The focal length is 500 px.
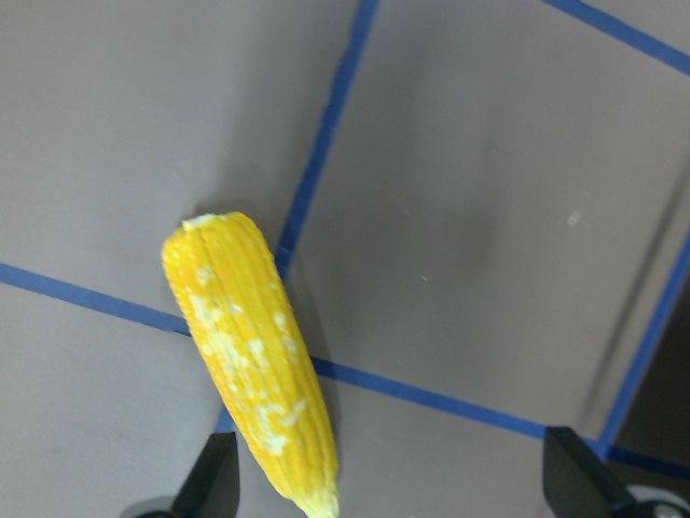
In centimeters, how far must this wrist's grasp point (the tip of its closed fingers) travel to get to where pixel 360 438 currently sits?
16.2

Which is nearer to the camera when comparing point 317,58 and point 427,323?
point 317,58

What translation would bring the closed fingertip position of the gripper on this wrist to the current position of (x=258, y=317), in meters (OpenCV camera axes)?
(-0.055, -0.030, 0.078)

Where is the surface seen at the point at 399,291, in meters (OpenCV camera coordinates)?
(0.031, 0.018, 0.297)

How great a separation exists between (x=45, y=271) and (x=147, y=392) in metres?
0.086

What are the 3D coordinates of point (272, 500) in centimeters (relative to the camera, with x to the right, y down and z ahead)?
(-4.7, 15.0, 31.3)

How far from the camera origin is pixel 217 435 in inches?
5.54

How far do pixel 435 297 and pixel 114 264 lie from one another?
182mm

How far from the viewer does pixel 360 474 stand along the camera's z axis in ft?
1.044

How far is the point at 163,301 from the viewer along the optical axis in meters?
0.278

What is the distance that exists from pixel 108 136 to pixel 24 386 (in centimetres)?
14.5

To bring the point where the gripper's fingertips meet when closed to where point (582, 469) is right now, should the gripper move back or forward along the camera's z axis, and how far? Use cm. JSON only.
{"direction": "back", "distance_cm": 4.0}

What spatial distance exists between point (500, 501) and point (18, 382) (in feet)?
1.004

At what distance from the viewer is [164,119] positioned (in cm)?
25.8

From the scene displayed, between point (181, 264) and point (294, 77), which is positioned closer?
point (181, 264)

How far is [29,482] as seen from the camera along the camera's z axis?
285mm

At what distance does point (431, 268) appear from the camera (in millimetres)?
298

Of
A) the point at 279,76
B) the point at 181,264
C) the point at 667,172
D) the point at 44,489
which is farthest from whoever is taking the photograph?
the point at 667,172

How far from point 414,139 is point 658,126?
152mm

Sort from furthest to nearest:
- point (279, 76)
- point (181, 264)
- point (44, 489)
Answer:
point (44, 489) → point (279, 76) → point (181, 264)

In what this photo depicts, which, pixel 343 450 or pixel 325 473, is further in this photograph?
pixel 343 450

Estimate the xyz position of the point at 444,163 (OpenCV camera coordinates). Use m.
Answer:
(0.055, -0.056, 0.286)

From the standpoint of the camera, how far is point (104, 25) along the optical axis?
24.5 cm

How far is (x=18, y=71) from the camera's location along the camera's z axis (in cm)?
24.3

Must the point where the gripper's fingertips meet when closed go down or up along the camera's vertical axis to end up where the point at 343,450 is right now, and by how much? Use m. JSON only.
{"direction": "down", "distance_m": 0.061}

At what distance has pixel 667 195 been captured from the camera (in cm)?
31.2

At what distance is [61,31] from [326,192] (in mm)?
151
